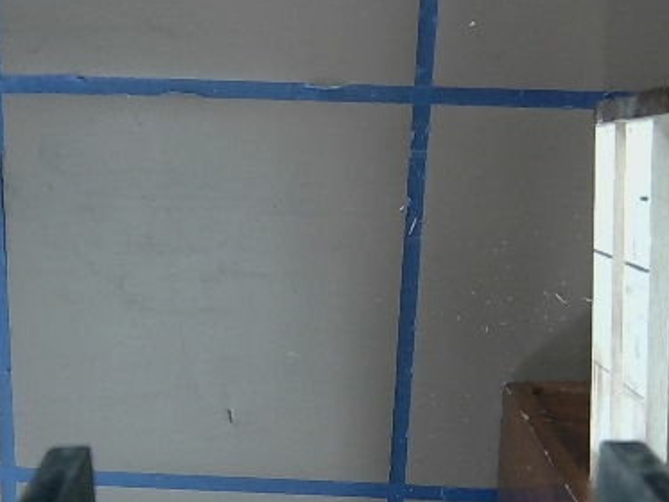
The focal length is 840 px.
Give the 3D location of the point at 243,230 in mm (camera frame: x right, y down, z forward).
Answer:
(-52, -12, 476)

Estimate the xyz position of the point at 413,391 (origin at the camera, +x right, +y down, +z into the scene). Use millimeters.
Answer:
(46, 83, 497)

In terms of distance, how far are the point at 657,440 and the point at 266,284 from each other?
235 millimetres

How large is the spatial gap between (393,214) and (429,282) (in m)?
0.045

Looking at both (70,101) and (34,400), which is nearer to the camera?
(70,101)

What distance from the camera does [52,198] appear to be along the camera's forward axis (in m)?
0.470

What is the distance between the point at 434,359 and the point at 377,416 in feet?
0.160

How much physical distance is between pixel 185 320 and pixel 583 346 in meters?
0.231

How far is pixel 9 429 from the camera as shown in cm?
49.9

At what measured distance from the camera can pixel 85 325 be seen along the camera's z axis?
1.595ft

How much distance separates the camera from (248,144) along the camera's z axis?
46.6 cm

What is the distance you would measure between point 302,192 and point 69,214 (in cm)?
13.4

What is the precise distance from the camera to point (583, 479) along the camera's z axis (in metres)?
0.380

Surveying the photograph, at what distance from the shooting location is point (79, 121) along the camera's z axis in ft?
1.514

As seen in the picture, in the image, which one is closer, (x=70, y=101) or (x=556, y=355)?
(x=70, y=101)

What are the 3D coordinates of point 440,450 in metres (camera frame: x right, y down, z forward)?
(0.063, 0.119, 0.505)

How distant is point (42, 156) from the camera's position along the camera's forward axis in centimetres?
46.5

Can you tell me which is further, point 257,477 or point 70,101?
point 257,477

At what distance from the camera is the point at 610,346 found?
0.355m

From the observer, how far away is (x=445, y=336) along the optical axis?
1.610 ft

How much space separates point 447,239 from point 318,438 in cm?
14.2
